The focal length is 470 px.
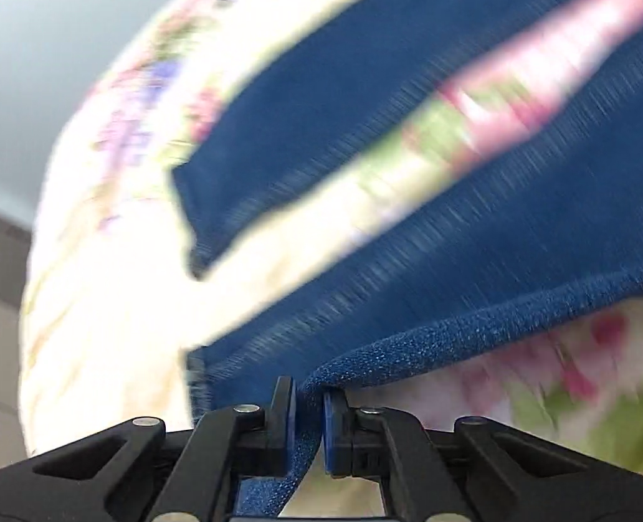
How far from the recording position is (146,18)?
1838mm

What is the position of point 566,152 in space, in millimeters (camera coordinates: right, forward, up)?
(126, 211, 56)

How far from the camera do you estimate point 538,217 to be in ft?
0.675

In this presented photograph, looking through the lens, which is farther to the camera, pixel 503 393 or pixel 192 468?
pixel 503 393

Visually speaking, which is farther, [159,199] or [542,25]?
[159,199]

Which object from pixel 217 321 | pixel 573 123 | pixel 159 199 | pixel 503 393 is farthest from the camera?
pixel 159 199

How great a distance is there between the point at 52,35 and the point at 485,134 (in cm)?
228.3

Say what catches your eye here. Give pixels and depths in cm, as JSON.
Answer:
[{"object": "floral bedspread", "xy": [112, 212], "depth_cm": 52.2}]

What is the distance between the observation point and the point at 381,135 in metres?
0.310

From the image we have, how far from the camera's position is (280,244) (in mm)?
314

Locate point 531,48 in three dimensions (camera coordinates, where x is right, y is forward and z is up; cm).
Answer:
(14.2, 26.9, 14.4)

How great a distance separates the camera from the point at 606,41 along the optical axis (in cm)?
23.4

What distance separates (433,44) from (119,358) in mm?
355

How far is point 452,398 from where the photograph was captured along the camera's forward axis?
18.9 centimetres

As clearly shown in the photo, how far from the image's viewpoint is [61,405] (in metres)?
0.382

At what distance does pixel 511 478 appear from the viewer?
0.070 m

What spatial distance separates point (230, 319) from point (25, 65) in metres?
2.339

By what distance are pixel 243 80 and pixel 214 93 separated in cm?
5.2
